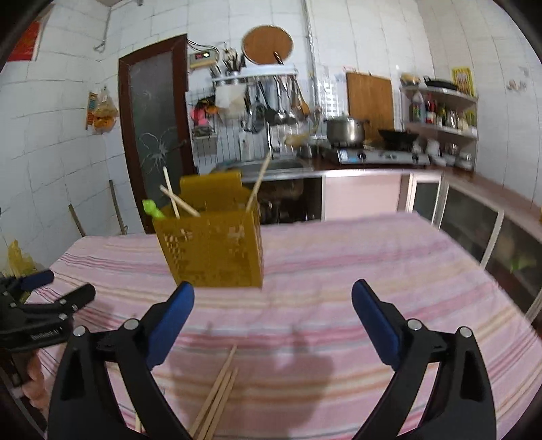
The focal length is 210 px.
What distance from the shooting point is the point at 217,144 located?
1439 mm

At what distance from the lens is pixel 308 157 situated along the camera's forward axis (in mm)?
1364

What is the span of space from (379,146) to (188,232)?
54.67 inches

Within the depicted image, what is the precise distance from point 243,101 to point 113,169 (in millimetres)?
1274

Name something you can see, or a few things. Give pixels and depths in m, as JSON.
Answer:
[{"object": "striped tablecloth", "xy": [373, 271], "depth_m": 0.315}, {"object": "yellow holder", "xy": [217, 250], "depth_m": 0.292}]

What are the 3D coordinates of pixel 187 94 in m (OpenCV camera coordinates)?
(-0.622, -0.951, 1.245)

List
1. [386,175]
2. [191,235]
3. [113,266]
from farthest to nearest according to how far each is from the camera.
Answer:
[386,175] > [113,266] > [191,235]

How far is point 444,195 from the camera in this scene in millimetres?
1050

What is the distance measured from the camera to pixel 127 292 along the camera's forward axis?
301 mm

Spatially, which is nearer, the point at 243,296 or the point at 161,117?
the point at 243,296

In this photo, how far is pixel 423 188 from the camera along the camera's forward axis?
1086 millimetres

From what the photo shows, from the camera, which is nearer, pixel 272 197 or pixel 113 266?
pixel 113 266

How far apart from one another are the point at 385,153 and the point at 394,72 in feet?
3.249

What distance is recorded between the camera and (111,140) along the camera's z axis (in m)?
1.309

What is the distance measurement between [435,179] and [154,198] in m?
2.184

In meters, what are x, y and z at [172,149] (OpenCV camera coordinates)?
(-0.780, -0.575, 1.441)

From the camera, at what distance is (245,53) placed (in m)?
1.135

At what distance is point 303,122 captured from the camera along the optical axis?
138.1 centimetres
